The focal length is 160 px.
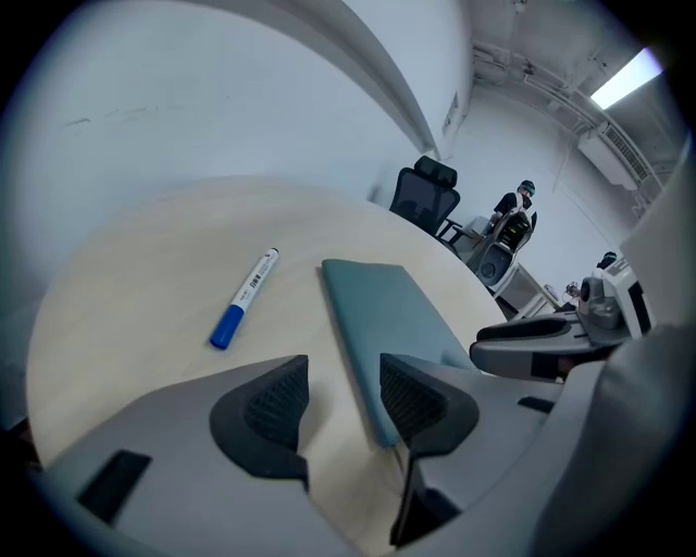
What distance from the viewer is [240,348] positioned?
12.5 centimetres

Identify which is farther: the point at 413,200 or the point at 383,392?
the point at 413,200

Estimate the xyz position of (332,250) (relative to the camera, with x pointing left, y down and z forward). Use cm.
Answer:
(3.0, -4.7, 28.8)

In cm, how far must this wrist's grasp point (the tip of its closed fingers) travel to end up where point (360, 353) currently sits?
4.3

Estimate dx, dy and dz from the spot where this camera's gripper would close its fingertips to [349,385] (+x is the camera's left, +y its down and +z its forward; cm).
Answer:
(0.7, 4.6, 2.4)

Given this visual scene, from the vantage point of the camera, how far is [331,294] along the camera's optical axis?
0.661 ft

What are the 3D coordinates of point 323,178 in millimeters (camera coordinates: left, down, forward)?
(153, -593, 894)

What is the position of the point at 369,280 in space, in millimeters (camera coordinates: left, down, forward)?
(-30, 4, 239)

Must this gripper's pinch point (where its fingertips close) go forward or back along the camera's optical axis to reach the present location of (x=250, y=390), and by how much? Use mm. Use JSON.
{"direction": "back", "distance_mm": 60}

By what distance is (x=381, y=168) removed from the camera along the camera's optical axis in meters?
1.32

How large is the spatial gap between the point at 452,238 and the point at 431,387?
207.5 centimetres

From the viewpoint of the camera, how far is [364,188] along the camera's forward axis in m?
1.31

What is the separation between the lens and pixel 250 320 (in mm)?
147

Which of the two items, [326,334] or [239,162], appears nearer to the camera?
[326,334]

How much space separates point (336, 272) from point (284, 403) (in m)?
0.18

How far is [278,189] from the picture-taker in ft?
1.62

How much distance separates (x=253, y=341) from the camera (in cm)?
13.4

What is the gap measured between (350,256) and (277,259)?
12.7 centimetres

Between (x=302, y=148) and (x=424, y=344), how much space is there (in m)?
0.91

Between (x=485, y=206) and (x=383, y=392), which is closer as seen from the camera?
(x=383, y=392)

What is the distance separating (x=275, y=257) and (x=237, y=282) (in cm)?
6.1

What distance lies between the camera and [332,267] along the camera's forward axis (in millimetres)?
232

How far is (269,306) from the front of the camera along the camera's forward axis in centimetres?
16.6

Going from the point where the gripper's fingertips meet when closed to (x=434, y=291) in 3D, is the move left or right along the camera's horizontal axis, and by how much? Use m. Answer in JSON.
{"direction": "right", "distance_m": 0.161}

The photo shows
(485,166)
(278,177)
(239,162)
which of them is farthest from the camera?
(485,166)

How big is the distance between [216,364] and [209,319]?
4.8 centimetres

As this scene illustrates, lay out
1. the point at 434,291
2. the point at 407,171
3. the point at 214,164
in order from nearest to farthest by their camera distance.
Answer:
the point at 434,291
the point at 214,164
the point at 407,171
